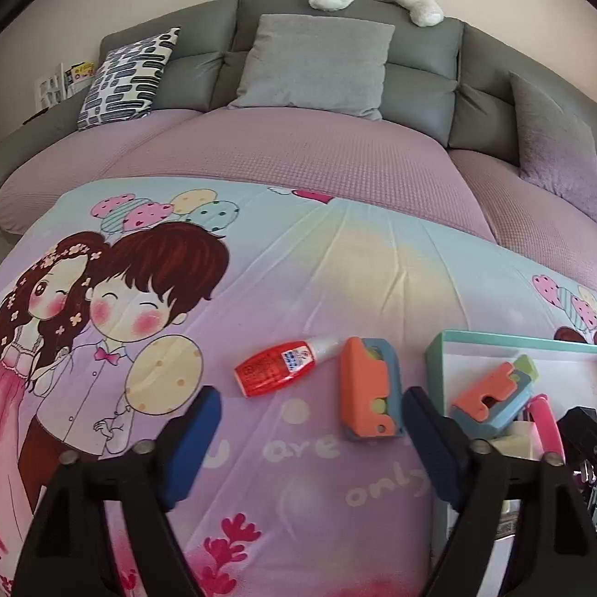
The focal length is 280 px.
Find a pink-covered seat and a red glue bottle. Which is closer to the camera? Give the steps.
Pink-covered seat: at (534, 222), depth ~ 38.5 cm
Red glue bottle: at (273, 368), depth ~ 17.4 cm
Comparison: 17.4 < 38.5
Closer to the camera: red glue bottle
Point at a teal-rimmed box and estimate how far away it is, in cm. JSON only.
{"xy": [444, 517], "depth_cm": 11.6}
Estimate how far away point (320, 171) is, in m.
0.38
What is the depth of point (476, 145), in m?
0.63
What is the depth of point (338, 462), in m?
0.16
